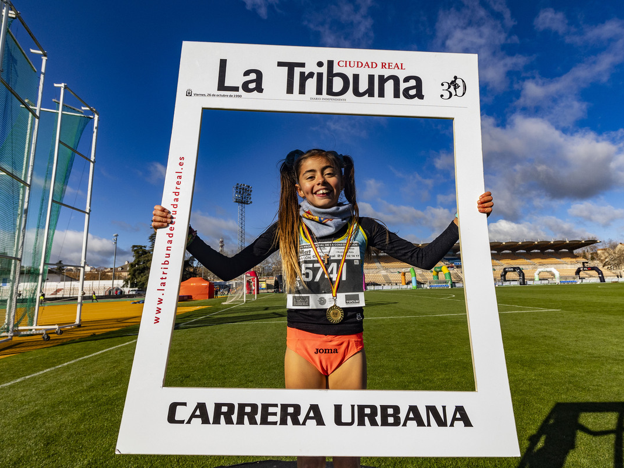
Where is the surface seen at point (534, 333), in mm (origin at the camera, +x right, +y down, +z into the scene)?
(5415, 2414, 7185)

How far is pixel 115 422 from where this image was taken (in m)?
3.21

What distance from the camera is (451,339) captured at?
6.93 meters

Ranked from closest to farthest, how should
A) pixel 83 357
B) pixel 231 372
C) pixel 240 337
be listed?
1. pixel 231 372
2. pixel 83 357
3. pixel 240 337

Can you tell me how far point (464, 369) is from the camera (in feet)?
15.2

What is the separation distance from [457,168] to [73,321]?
51.0 ft

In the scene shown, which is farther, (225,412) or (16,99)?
(16,99)

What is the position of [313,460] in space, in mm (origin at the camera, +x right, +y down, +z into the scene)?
(13, 1196, 1627)

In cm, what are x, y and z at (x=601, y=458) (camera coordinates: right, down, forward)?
(237, 183, 240)

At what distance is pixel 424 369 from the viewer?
4.72m

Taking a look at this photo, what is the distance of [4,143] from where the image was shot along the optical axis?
658 cm

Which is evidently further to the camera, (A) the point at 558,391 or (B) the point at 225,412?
(A) the point at 558,391

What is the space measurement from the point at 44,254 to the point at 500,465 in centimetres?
1068

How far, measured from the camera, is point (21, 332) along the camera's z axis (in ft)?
27.9

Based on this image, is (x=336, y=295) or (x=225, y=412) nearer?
(x=225, y=412)

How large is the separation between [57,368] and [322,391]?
6.09m

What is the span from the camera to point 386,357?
18.2 feet

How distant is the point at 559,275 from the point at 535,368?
141 ft

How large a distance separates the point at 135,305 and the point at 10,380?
17.9 meters

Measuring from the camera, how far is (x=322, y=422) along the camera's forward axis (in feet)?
4.31

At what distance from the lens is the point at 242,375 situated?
4.62 m

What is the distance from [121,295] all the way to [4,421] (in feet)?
121

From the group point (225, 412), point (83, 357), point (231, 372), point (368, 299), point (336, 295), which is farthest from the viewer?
point (368, 299)
